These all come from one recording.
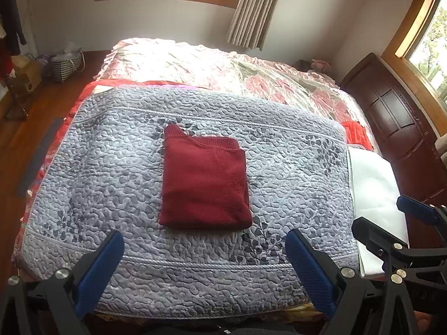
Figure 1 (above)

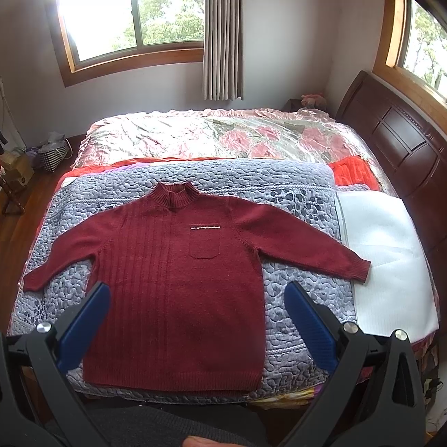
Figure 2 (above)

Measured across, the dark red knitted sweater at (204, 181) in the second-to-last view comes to 0.226 meters.
